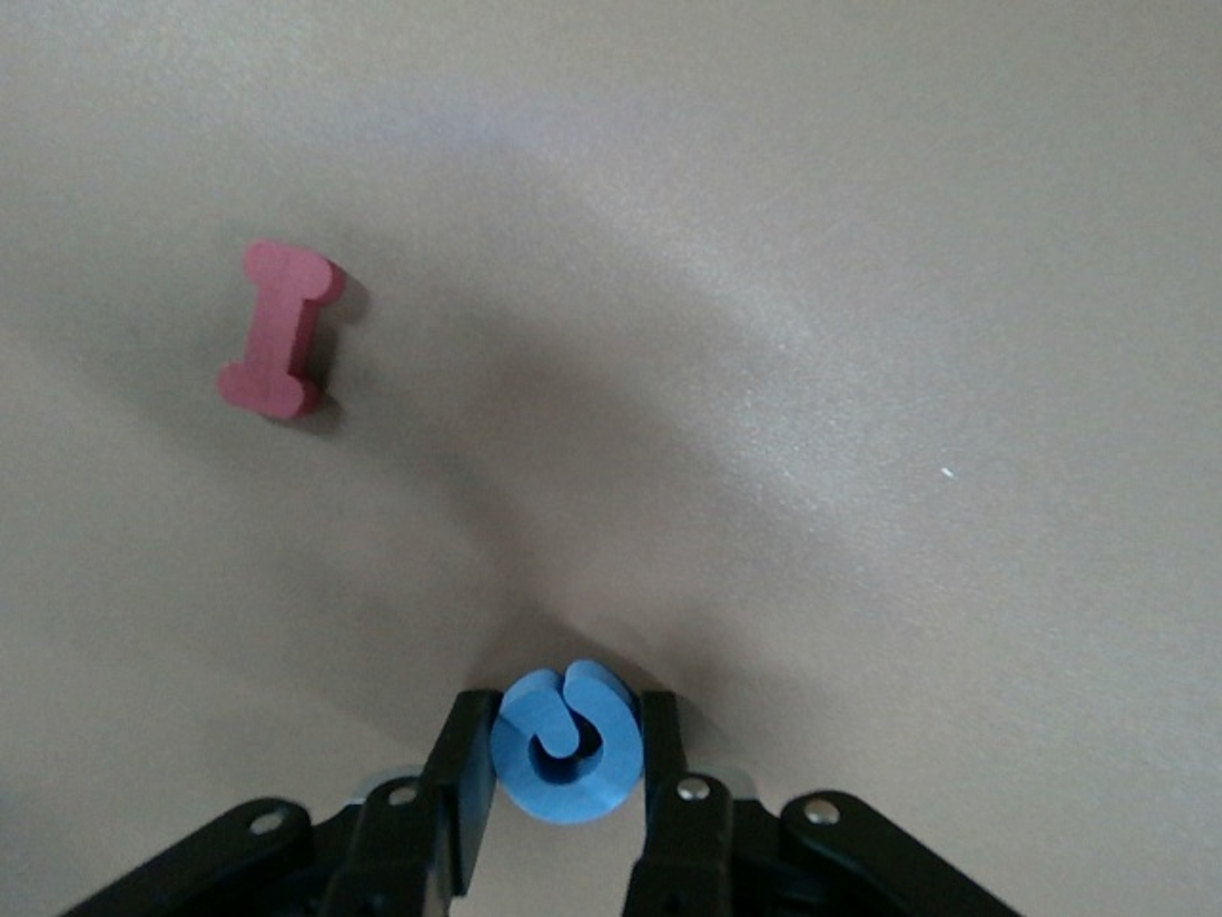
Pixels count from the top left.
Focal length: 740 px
Operator: how wide the blue curled letter at pixel <566, 734> is?
[A] 6.8 cm
[B] 2.9 cm
[C] 4.5 cm
Robot: B
Operator: what depth is the blue curled letter at pixel <566, 734> at
[A] 6.9 cm
[B] 14.3 cm
Robot: B
